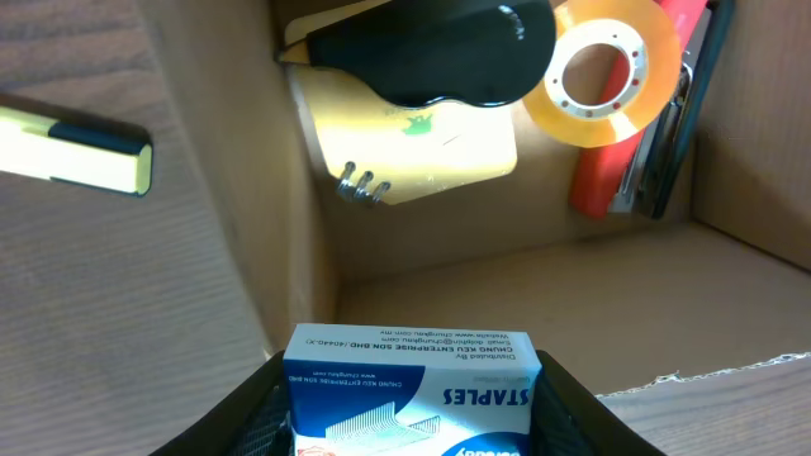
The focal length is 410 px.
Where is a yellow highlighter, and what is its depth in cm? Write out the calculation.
Location: (57, 151)
Opposite edges: (68, 181), (79, 126)
Span in pixels = √((79 − 68)² + (181 − 126)²) = 56 px
Real span ≈ 2.2 cm
Distance from the camera = focal length × real span / span in pixels = 410 × 2.2 / 56 = 16.1 cm
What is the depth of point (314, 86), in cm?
16.0
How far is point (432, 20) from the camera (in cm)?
13.9
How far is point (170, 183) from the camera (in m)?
0.182
